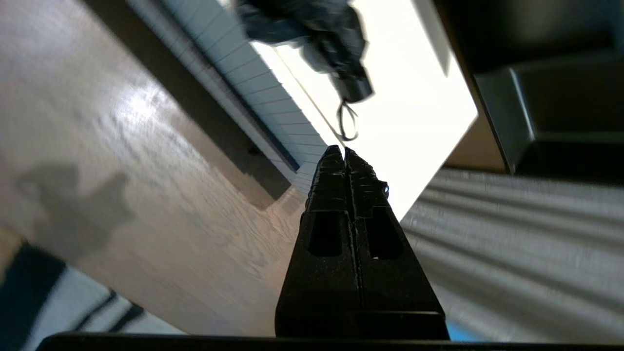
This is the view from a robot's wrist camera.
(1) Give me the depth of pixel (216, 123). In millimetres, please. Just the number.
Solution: 779
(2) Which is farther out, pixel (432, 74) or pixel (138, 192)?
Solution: pixel (138, 192)
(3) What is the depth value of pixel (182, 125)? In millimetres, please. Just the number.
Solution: 737
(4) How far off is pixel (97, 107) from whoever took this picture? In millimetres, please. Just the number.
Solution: 647
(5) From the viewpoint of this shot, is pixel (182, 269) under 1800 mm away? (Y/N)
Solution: Y
